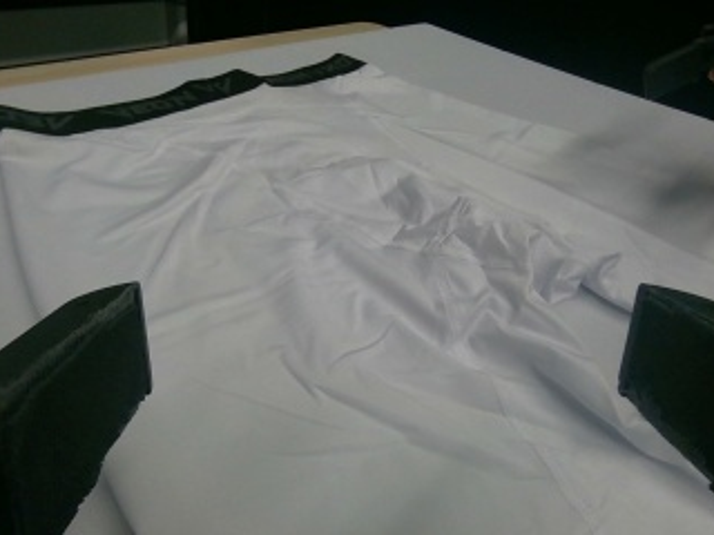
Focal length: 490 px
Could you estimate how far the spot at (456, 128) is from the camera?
403 mm
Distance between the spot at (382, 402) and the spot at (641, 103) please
504 mm
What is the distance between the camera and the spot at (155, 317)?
203 mm
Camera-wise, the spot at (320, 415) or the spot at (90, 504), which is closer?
The spot at (90, 504)
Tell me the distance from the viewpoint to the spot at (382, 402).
188 mm
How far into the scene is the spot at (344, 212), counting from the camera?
281 mm
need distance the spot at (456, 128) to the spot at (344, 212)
172 mm
